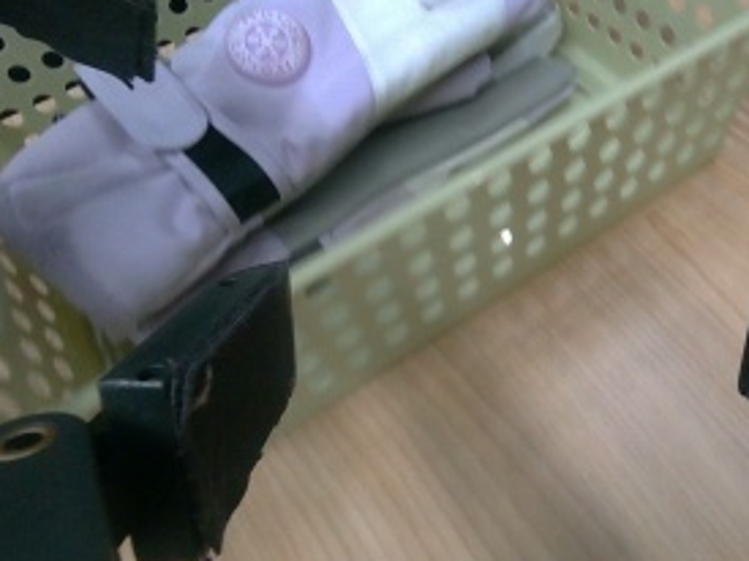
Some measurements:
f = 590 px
The physical width of the round badge comes out to 1 in.
From the viewpoint of this photo, the round badge is 9 in away.
